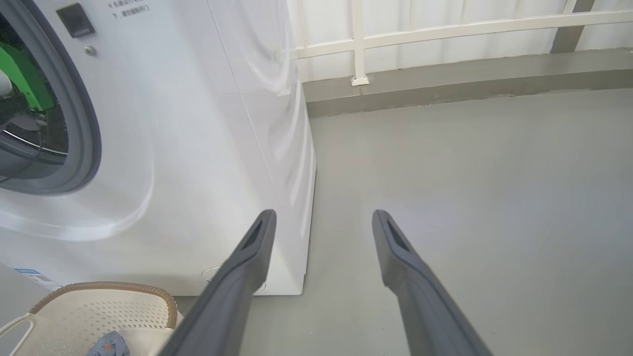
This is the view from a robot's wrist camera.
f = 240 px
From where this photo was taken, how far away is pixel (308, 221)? Approximately 51.8 centimeters.
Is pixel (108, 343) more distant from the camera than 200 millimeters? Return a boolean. true
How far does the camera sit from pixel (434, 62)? About 98.6 centimeters from the camera.
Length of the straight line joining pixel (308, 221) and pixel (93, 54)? The distance is about 41.8 centimeters.
